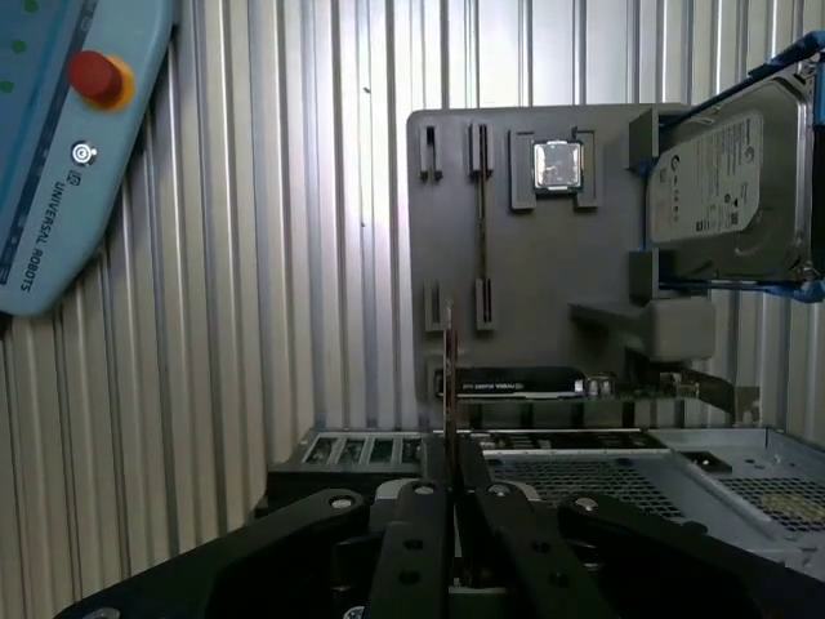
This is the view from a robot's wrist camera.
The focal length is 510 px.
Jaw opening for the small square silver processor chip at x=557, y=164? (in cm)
It measures about 3.3 centimetres.
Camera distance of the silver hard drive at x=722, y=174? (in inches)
Roughly 10.9 inches.
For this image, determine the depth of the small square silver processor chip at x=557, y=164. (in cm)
About 35.3 centimetres.
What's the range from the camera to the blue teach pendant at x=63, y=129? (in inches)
Its depth is about 13.3 inches.
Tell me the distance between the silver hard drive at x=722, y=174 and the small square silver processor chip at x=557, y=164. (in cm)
roughly 10.7 centimetres
